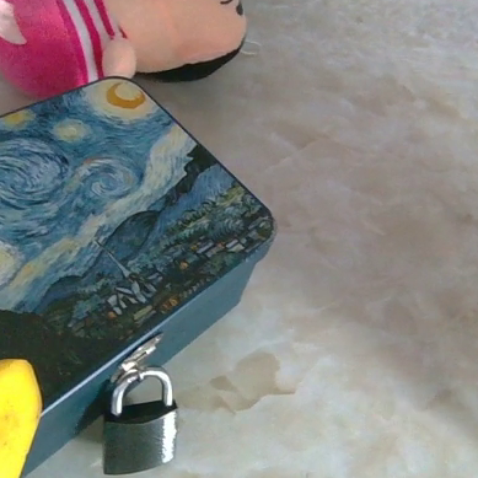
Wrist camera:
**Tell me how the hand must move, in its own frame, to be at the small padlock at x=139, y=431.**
Left 5.8 cm, down 10.4 cm and forward 7.5 cm.

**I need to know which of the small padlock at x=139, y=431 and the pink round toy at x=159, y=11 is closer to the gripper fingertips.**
The small padlock.

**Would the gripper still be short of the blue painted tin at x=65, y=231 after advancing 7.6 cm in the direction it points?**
Yes.

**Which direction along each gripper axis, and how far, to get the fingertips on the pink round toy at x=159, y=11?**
Left 7.6 cm, up 5.2 cm and forward 26.7 cm.

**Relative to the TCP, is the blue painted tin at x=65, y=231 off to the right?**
No.

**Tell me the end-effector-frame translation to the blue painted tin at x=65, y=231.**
Left 8.7 cm, down 2.3 cm and forward 10.6 cm.

